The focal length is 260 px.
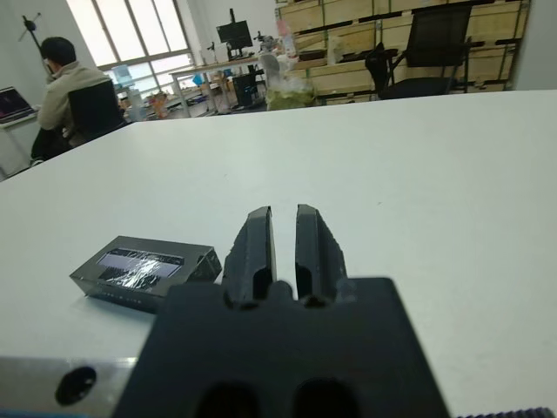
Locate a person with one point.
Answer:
[65, 75]

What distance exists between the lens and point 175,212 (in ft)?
1.065

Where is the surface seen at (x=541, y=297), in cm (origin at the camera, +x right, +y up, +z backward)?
(15.4, -4.5, -15.2)

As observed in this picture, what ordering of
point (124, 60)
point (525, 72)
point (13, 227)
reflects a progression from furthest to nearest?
point (124, 60) → point (525, 72) → point (13, 227)

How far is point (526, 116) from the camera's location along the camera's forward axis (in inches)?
15.61

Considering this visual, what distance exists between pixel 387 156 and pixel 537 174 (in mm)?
157

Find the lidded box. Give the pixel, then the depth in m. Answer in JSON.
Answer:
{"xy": [144, 270], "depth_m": 0.209}

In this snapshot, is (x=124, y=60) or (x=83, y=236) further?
(x=124, y=60)

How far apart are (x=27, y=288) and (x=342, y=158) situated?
1.282 feet

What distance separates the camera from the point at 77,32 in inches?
120.67

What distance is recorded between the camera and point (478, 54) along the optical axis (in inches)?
79.90

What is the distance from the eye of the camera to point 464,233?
20.8cm

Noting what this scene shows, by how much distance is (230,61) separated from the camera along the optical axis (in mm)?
3474

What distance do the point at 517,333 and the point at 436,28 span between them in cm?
250.2

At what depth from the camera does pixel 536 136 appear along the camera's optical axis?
330mm

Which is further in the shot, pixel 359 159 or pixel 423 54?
pixel 423 54

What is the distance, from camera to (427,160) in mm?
321

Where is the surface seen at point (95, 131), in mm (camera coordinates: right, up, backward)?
(-1338, 644, -1785)

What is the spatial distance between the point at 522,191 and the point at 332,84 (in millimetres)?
2718
